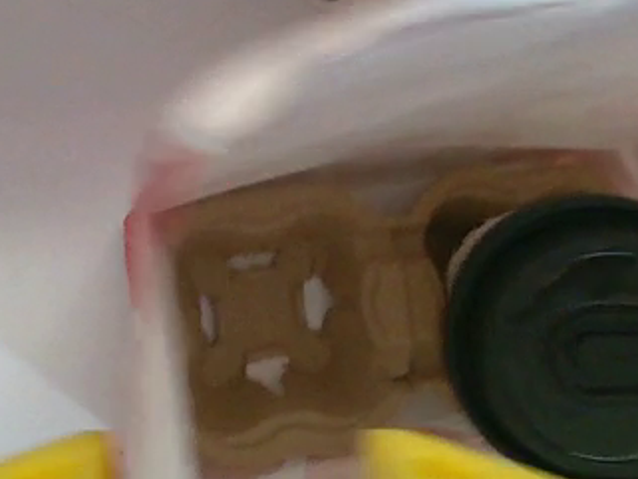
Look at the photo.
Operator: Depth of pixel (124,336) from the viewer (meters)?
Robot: 0.341 m.
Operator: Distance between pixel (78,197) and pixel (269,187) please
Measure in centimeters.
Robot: 8.8 cm.
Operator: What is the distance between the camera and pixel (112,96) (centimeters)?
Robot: 34.9 cm.
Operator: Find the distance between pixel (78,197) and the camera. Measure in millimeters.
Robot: 342 mm.
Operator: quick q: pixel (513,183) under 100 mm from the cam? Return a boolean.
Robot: False
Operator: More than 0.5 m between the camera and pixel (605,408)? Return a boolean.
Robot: False
